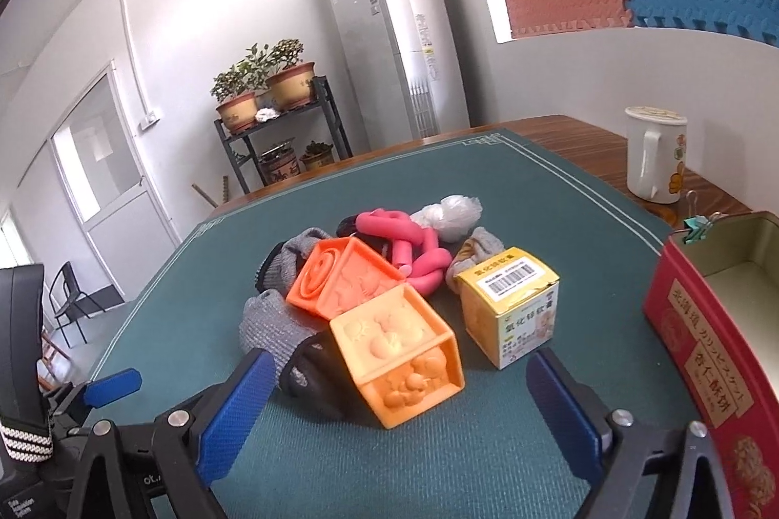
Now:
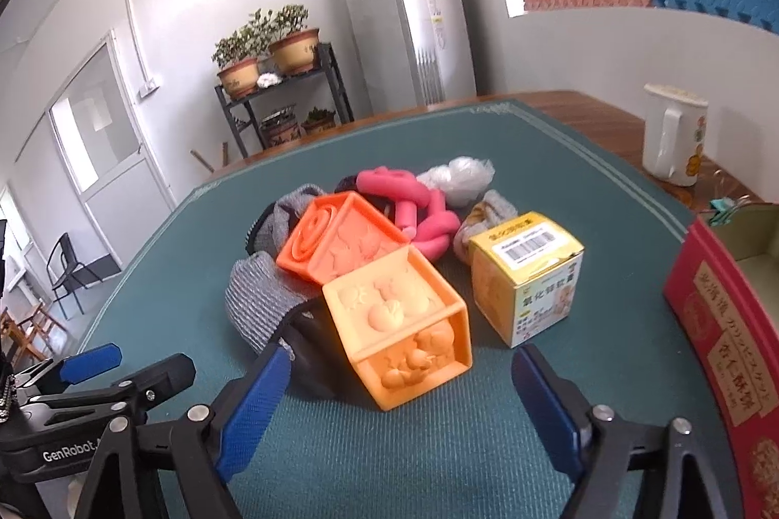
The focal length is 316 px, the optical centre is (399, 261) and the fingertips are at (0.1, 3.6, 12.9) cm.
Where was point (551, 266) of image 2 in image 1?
[529, 296]
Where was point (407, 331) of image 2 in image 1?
[405, 358]
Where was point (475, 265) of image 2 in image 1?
[464, 297]
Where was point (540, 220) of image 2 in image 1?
[521, 255]
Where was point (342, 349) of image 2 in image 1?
[349, 375]
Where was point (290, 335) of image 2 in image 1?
[302, 365]
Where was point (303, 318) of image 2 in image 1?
[313, 349]
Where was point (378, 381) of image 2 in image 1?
[381, 402]
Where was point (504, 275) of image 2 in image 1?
[488, 306]
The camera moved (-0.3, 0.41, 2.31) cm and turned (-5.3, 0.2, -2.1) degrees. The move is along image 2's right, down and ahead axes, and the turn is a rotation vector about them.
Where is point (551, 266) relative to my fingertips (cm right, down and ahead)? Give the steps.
Match in image 1: (529, 296)
Lens distortion: too large to triangulate
Depth ≈ 13.4 cm
Right of the camera ≈ 7.0 cm
Down from the camera ≈ 0.2 cm
Offset = (right, down, depth) - fingertips = (7.0, 0.2, 13.4) - (0.1, 3.6, 12.9) = (6.9, -3.4, 0.5) cm
Would closing now pinch that exact spot? no
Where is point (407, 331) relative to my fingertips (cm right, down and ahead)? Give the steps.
Match in image 1: (405, 358)
Lens distortion: small
Corrected for the turn = (405, 358) rotated by (5.3, -0.2, 2.1) degrees = (401, 327)
Disparity in x = 401 - 407 = -6 px, too small to triangulate
Depth ≈ 12.8 cm
Right of the camera = (x - centre x) * depth / focal length = (407 - 399) * 12.8 / 316 = 0.3 cm
Down from the camera = (y - centre y) * depth / focal length = (331 - 261) * 12.8 / 316 = 2.8 cm
Offset = (right, down, depth) - fingertips = (0.3, 2.8, 12.8) - (0.1, 3.6, 12.9) = (0.2, -0.8, -0.1) cm
Would closing now pinch that exact spot? yes
